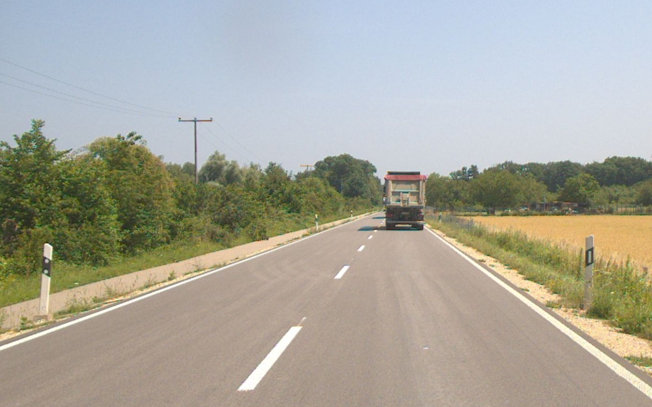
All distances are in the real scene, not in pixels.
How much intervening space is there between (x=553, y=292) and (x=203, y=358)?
949cm

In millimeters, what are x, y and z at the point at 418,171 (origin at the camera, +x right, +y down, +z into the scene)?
(6790, -2248, 66678)

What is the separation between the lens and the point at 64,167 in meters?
29.2

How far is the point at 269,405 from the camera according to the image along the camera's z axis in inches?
283

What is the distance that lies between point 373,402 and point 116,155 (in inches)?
1057

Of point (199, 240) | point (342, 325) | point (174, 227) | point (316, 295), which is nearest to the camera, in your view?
point (342, 325)

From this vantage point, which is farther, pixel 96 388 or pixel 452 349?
pixel 452 349

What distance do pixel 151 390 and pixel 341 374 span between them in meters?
1.69

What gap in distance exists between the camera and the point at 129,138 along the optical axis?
32.9 m

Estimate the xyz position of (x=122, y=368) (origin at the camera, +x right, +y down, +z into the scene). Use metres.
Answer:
(-2.04, 1.59, 9.47)

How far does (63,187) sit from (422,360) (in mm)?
21826

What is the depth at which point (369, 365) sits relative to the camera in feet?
29.1

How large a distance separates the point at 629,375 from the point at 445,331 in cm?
336

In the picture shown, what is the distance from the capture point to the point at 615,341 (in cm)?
1079

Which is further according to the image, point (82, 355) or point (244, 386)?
point (82, 355)

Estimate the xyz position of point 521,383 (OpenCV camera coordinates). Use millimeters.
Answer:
(1728, 1519, 7955)

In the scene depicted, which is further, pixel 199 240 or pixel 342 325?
pixel 199 240

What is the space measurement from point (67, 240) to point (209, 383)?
20178 millimetres

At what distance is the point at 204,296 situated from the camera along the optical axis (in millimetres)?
16804

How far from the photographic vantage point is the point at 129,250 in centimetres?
3344

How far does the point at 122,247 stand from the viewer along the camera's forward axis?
31.5 m

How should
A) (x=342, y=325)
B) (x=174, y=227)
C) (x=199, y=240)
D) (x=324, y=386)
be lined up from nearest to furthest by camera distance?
(x=324, y=386), (x=342, y=325), (x=174, y=227), (x=199, y=240)

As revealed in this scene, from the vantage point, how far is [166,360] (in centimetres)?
961
